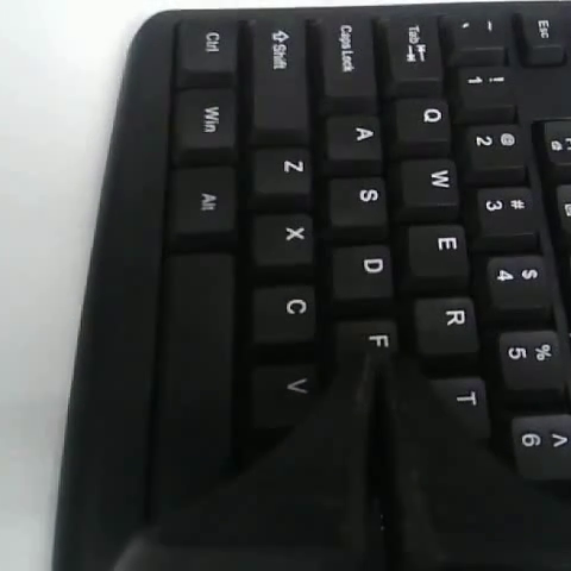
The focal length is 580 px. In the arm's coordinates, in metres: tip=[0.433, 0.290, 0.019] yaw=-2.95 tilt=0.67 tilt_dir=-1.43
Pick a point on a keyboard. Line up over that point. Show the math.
Keyboard: pixel (383, 181)
Going straight down, the gripper lands at: (373, 428)
Gap right in the image ≈ 0.003 m
Gap up in the image ≈ 0.062 m
Image right, in the arm's axes = (cos(yaw), sin(yaw)) = (cos(-2.95), sin(-2.95)) = (-0.982, -0.190)
Image up, in the arm's axes = (-sin(yaw), cos(yaw)) = (0.190, -0.982)
Move = gap right × image right + gap up × image up = 0.003 × (-0.982, -0.190) + 0.062 × (0.190, -0.982) = (0.009, -0.061) m
Goal = tip + move = (0.433, 0.290) + (0.009, -0.061) = (0.442, 0.229) m
Length of the move = √(0.009² + (-0.061)²) = 0.062 m
Lined up before the move (within 0.02 m)? 0.062 ≥ 0.02, so no
